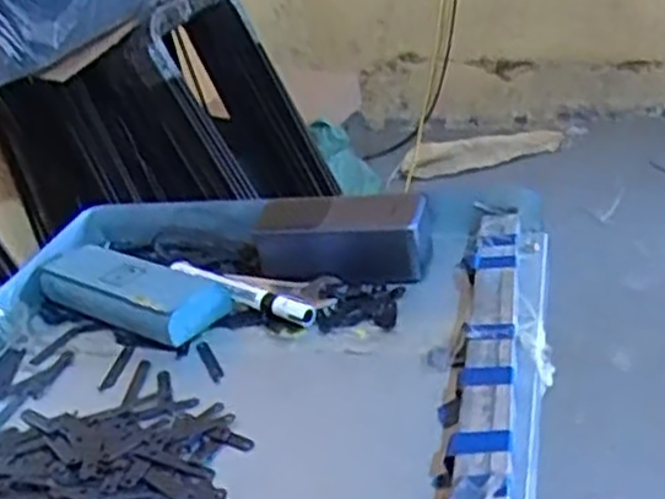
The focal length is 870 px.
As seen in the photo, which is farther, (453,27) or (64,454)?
(453,27)

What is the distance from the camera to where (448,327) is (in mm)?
590

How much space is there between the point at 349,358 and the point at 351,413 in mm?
55

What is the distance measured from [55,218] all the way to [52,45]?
0.53 meters

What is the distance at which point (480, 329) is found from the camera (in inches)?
21.63

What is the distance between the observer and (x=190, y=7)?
5.451 ft

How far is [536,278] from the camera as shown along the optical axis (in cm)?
62.2

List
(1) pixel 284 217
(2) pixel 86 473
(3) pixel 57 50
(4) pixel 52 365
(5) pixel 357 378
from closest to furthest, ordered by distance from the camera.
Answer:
(2) pixel 86 473 → (5) pixel 357 378 → (4) pixel 52 365 → (1) pixel 284 217 → (3) pixel 57 50

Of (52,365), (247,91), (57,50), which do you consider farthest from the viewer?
(247,91)

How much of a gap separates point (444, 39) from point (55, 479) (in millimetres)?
2214

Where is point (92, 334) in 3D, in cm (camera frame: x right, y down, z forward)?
(-17.9, 6.3, 66.9)

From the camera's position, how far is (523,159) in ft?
8.41

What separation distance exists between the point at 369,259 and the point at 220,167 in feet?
3.38

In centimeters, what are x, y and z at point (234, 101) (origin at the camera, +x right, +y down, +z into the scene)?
(-20.6, -31.7, 188.1)

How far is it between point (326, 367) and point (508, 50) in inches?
87.10

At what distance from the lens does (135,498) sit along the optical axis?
0.48m

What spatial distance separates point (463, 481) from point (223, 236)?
1.213 ft

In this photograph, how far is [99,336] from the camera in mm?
665

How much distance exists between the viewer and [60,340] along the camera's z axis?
668mm

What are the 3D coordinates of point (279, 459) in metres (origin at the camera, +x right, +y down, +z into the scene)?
(-0.030, 0.121, 0.509)

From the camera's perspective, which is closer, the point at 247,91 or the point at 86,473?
the point at 86,473

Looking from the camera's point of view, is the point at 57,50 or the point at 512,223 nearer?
the point at 512,223

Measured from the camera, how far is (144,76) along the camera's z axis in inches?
61.68
